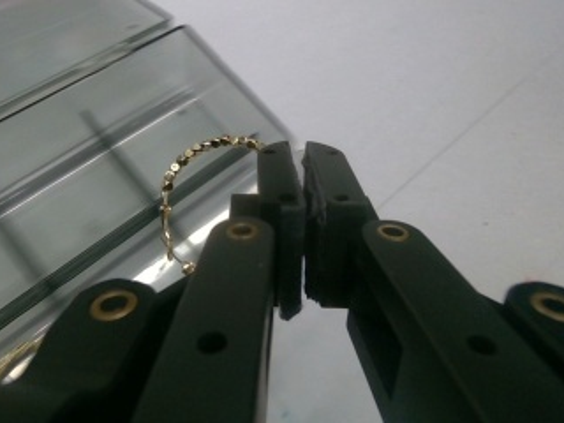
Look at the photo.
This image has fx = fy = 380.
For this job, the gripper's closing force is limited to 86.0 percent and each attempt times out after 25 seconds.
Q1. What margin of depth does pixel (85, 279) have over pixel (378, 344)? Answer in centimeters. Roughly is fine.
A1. 10 cm

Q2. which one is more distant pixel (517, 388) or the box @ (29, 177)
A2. the box @ (29, 177)

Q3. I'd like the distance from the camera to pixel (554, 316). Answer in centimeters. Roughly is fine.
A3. 6 cm

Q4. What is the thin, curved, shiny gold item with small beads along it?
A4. It looks like a gold beaded bracelet or chain.

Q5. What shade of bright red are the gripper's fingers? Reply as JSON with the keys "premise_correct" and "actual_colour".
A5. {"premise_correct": false, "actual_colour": "black"}

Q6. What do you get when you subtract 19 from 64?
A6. Subtracting 19 from 64 gives 45.

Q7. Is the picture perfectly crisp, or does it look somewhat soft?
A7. The picture looks somewhat soft rather than perfectly crisp.

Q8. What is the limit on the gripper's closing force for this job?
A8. The gripper's closing force is limited to 86.0 percent.

